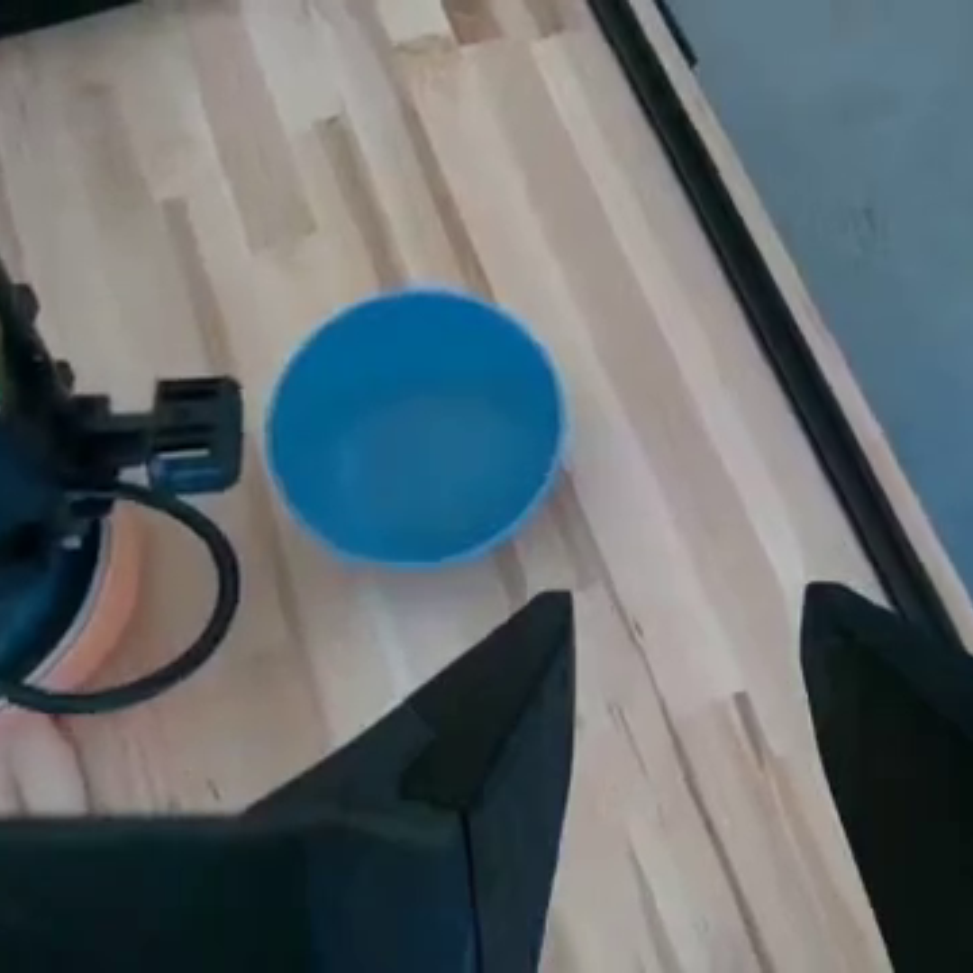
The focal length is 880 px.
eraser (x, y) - Not visible.
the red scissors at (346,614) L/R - Red scissors not found.
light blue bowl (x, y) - (417,428)
